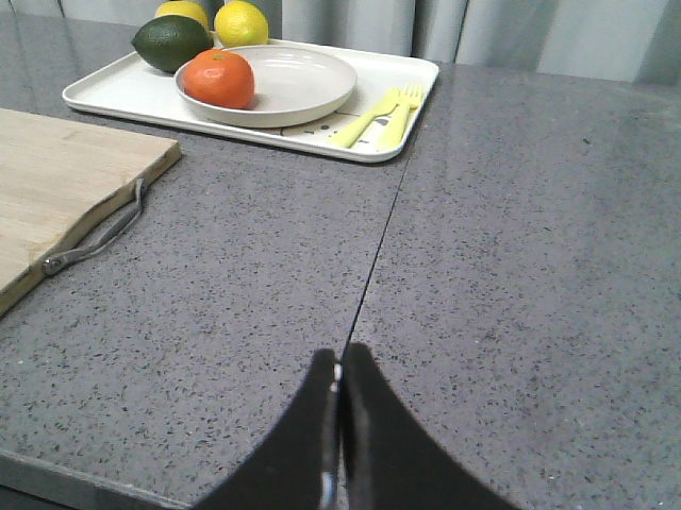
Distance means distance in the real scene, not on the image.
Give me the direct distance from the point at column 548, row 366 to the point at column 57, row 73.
63.6 cm

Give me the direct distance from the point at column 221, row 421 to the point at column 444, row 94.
48.2 cm

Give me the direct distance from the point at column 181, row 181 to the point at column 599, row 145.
41.1 cm

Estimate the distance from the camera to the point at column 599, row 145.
53.5 cm

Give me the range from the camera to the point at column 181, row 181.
46.0 cm

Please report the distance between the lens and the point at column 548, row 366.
31.1 cm

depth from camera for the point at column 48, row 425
27.3 cm

